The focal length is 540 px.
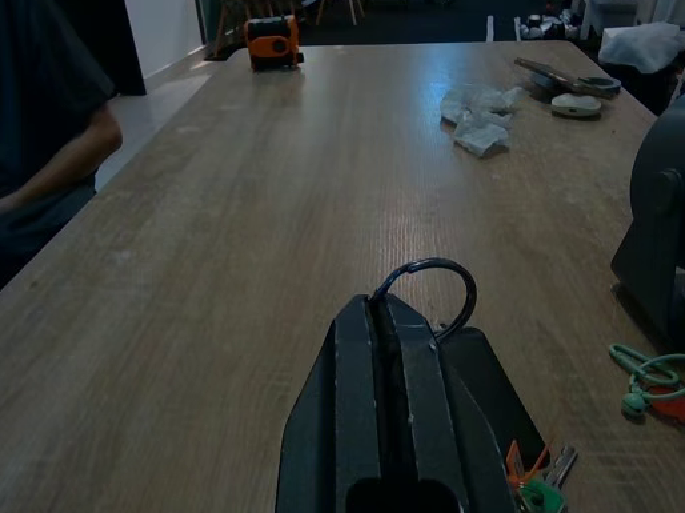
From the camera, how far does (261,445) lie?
295 millimetres

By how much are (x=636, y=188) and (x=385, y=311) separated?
318 millimetres

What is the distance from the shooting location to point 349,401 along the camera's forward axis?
7.5cm

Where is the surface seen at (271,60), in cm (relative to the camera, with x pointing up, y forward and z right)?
(32.6, 89.0, -11.8)

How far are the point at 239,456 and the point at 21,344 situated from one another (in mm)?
191

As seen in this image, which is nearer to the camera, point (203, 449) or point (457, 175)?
point (203, 449)

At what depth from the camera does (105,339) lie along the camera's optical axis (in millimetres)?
372

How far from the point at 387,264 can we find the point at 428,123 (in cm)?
31.0

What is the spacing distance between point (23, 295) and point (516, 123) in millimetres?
561

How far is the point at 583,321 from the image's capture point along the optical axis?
369mm

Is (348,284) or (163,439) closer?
(163,439)

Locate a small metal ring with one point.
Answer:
(429,293)

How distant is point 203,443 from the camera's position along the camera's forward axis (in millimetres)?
298

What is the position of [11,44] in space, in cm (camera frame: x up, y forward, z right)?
(33.6, 83.5, -52.5)

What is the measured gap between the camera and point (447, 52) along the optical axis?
0.945 meters

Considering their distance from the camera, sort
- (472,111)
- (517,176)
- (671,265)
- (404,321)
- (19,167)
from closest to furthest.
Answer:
(404,321) < (671,265) < (517,176) < (472,111) < (19,167)

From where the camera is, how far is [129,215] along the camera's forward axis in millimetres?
520

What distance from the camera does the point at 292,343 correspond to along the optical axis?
0.361 m
